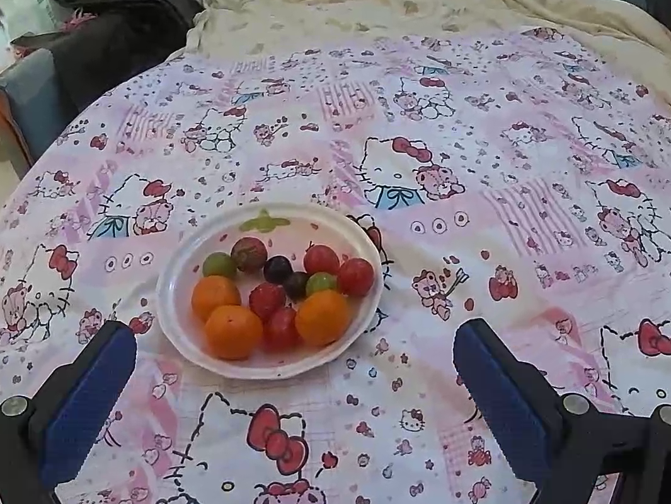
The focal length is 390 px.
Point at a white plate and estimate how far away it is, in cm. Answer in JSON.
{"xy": [311, 224], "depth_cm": 39.1}
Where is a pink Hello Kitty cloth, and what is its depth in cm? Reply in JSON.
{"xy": [521, 187], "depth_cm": 36.2}
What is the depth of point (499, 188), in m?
0.369
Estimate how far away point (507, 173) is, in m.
0.386
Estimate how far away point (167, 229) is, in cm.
40.0
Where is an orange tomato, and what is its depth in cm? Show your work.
Pixel: (213, 293)
Edges: (191, 305), (235, 283)
Span in pixels = sqrt((235 - 191)^2 + (305 - 283)^2) = 49 px
True span: about 4.1 cm
Depth = focal length * true span / span in pixels = 390 * 4.1 / 49 = 32.6 cm
